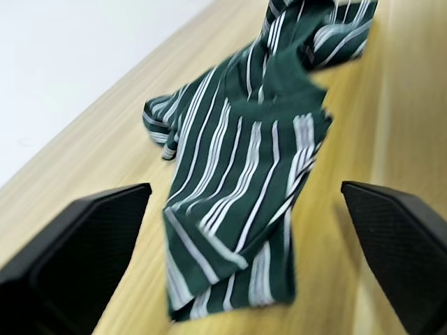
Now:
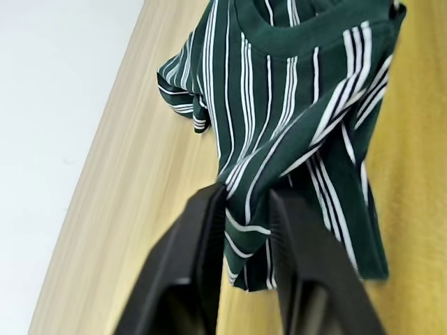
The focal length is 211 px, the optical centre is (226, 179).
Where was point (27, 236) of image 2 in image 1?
out of view
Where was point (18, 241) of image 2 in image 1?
out of view
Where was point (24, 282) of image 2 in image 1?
out of view
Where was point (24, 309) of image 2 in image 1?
out of view
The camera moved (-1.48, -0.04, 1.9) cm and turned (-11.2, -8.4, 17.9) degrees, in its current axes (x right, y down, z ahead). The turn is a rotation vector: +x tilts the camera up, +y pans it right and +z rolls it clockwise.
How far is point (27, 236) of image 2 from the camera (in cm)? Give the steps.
In image 1: out of view, so can't triangulate
Estimated depth ~ 52.5 cm
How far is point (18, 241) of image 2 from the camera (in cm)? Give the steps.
In image 1: out of view, so can't triangulate
Estimated depth ~ 51.4 cm
